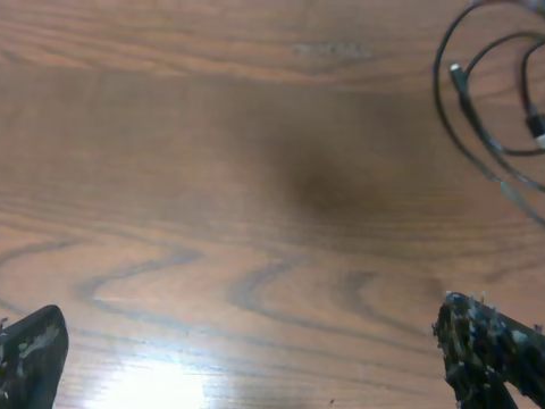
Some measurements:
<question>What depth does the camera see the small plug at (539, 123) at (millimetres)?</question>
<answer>~380 mm</answer>
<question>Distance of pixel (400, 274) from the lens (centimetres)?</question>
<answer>~33.8 cm</answer>
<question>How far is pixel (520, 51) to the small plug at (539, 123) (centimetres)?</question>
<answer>~8.4 cm</answer>
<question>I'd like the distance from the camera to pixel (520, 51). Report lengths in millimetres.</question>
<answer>~403 mm</answer>
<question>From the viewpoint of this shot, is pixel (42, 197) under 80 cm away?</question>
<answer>yes</answer>
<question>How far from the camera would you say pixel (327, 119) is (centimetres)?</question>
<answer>~37.0 cm</answer>
